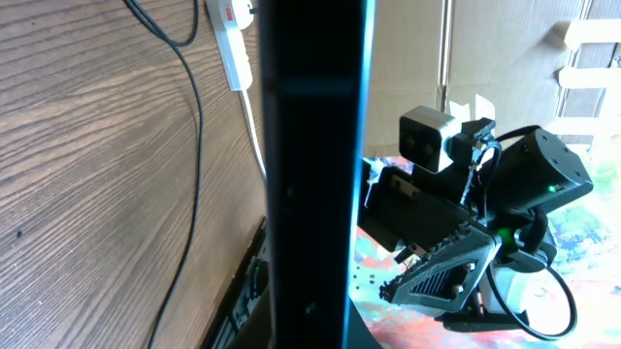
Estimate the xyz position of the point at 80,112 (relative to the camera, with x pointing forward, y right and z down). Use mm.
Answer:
(280, -207, -56)

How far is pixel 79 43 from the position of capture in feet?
0.92

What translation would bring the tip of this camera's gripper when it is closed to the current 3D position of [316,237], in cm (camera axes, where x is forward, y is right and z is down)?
(-4.0, 0.2, -2.3)

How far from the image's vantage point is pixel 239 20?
0.49 m

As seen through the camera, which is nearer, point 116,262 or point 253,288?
point 116,262

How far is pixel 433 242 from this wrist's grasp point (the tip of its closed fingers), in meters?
0.20

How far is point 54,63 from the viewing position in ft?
0.85

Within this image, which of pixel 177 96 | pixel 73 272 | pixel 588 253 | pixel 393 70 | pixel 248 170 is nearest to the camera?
pixel 73 272

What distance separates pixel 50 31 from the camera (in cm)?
25.7

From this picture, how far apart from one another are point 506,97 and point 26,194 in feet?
3.24

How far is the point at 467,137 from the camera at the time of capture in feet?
0.76

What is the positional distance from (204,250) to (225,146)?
176 mm

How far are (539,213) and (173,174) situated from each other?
40.5 cm

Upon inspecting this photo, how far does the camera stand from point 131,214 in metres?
0.34

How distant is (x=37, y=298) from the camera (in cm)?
24.2

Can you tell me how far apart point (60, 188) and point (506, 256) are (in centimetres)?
41.4

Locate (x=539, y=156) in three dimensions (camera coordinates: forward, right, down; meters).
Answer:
(0.257, 0.187, -0.015)

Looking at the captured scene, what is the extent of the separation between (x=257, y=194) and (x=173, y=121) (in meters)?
0.29

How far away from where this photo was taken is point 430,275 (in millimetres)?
204

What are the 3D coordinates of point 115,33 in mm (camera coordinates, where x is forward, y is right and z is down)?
(320, -200, -145)

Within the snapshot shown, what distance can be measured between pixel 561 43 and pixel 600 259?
80.6 cm

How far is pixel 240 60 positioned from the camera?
546 millimetres

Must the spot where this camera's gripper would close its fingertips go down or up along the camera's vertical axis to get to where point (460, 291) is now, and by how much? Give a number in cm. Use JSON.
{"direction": "down", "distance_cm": 4.8}

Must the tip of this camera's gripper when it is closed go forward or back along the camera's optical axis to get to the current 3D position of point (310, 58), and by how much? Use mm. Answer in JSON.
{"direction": "back", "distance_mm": 51}

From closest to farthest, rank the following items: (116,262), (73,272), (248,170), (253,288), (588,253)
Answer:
1. (73,272)
2. (116,262)
3. (253,288)
4. (248,170)
5. (588,253)

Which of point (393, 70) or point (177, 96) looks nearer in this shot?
point (177, 96)

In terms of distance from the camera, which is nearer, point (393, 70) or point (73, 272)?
point (73, 272)
